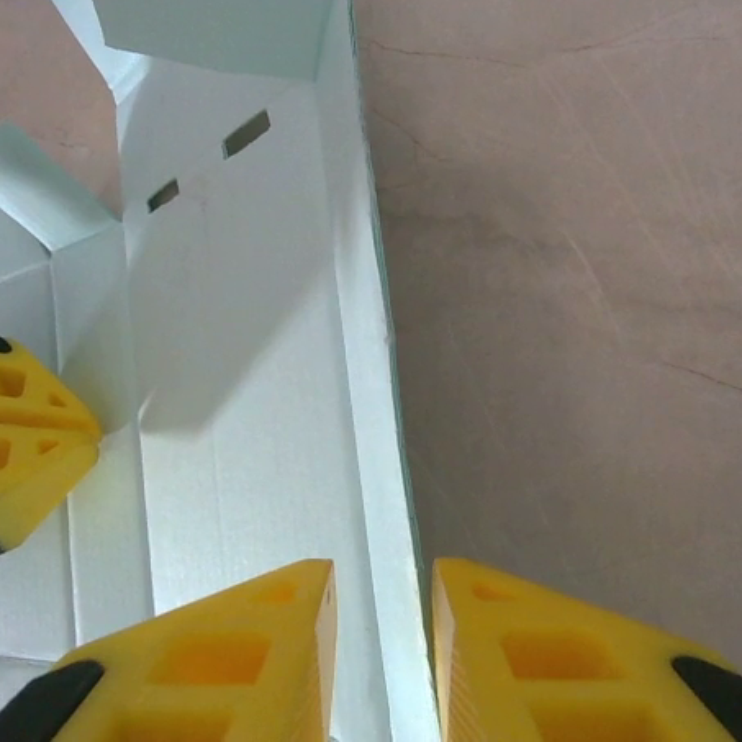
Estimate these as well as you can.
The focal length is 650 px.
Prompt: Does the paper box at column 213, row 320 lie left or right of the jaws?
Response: left

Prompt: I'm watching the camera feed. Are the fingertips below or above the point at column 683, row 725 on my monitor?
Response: above

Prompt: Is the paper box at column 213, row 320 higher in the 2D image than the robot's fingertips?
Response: yes

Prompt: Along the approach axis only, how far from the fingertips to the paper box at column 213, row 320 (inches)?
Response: about 4.0 in

